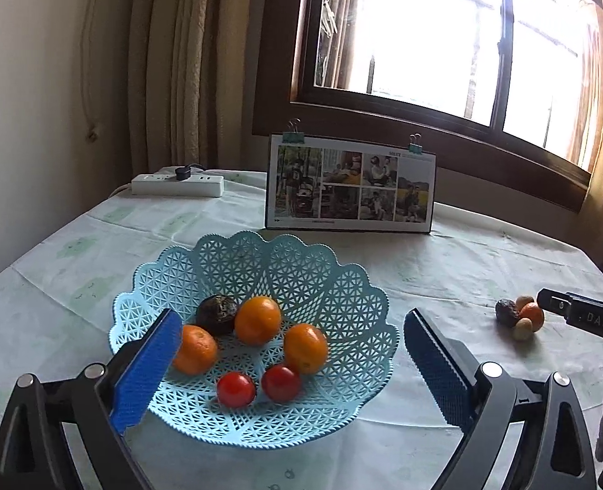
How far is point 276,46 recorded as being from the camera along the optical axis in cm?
70.6

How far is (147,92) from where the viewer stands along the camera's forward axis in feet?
2.160

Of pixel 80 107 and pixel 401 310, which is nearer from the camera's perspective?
pixel 401 310

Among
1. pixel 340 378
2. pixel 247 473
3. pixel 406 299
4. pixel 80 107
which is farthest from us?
pixel 80 107

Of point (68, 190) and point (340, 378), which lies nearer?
point (340, 378)

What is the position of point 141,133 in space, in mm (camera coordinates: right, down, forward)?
(-487, -339, 716)

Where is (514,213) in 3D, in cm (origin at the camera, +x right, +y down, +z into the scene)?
(73.8, -9.8, 77.1)

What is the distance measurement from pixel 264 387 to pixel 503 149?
3.159 feet

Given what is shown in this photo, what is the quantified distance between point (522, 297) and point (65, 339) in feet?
1.788

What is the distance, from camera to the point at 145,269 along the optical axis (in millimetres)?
221

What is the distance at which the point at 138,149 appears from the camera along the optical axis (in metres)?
0.733

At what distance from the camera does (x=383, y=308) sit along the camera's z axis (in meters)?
0.221

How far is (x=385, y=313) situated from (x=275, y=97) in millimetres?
781

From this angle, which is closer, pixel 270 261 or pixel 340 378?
pixel 340 378

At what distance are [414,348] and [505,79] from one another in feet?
3.574

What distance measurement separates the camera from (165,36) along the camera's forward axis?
57.6cm

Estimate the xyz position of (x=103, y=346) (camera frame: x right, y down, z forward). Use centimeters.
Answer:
(-17.7, 9.4, 19.7)

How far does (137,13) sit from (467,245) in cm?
103.7

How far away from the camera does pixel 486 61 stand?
2.318 ft

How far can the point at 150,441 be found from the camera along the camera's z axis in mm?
141

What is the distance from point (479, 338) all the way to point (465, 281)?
11.6cm

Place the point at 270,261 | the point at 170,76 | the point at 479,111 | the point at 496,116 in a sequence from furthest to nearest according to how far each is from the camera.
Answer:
the point at 479,111
the point at 496,116
the point at 170,76
the point at 270,261

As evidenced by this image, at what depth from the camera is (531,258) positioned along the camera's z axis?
1.456ft
